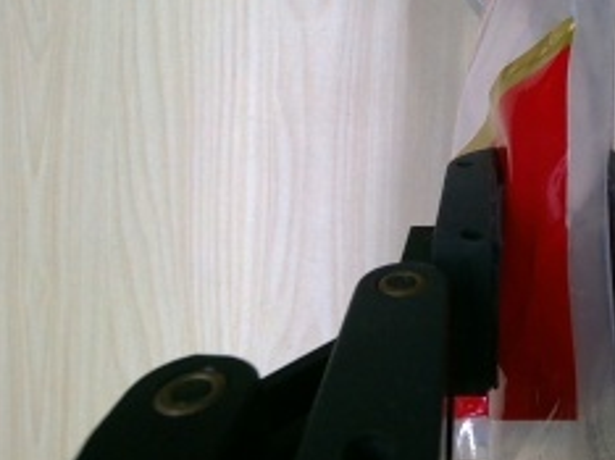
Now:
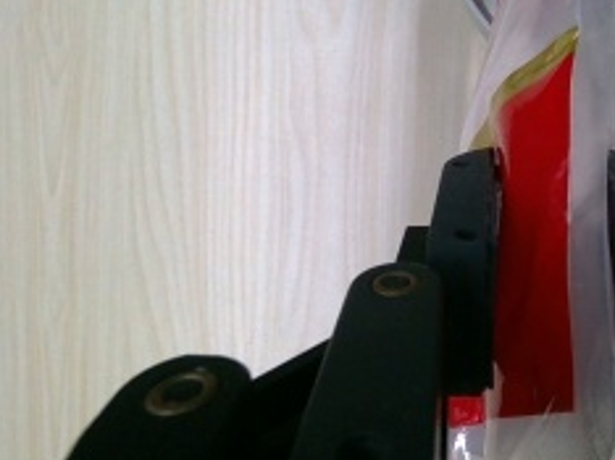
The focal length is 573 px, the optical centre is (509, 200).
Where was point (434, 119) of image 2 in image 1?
[425, 99]
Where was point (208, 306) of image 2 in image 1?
[194, 289]
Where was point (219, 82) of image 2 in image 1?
[206, 61]
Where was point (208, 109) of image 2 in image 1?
[195, 88]
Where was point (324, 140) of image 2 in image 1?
[313, 120]
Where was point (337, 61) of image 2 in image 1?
[326, 40]
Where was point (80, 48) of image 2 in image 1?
[63, 25]
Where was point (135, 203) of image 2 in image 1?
[119, 184]
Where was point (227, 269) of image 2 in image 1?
[213, 251]
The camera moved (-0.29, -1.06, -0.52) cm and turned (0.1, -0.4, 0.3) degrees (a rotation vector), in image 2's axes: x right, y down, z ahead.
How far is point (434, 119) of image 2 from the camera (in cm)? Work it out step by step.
Match in image 1: (425, 99)
Lens distortion: small
Corrected for the turn = (425, 99) rotated by (-0.1, 0.4, -0.3) degrees = (429, 101)
Disparity in y = 101 - 119 = -18 px
Pixels from centre = 101 - 200 = -99 px
Depth = (focal length * move down - pixels from centre * move ahead) / disparity = (573 * (-1.06) - (-99) * (-0.52)) / (-18) = (-607.38 - 51.48) / (-18) = -658.86 / (-18) = 36.6 cm
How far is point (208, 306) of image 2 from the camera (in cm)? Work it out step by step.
Match in image 1: (194, 289)
Lens distortion: small
Corrected for the turn = (194, 289) rotated by (-0.1, 0.4, -0.3) degrees = (200, 291)
Disparity in y = 291 - 306 = -15 px
Pixels from centre = 291 - 200 = 91 px
Depth = (focal length * move down - pixels from centre * move ahead) / disparity = (573 * (-1.06) - 91 * (-0.52)) / (-15) = (-607.38 - (-47.32)) / (-15) = -560.06 / (-15) = 37.3 cm
